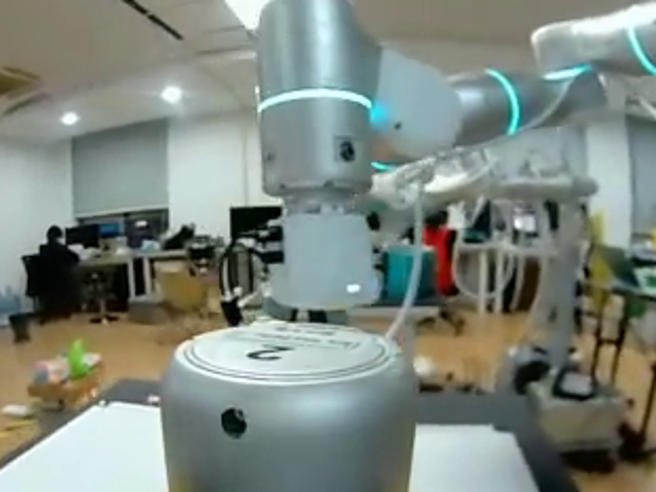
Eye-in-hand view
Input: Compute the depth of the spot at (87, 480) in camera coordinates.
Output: approximately 1.3 feet
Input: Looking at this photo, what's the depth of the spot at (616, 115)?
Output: approximately 13.6 feet
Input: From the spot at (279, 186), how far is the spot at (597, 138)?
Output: approximately 16.9 feet
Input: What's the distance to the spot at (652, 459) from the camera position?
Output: approximately 4.9 feet
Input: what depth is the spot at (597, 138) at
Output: approximately 14.1 feet
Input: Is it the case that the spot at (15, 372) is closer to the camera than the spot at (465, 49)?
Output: yes
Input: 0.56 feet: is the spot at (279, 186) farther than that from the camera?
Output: yes
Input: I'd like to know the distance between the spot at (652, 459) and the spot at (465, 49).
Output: approximately 11.9 feet
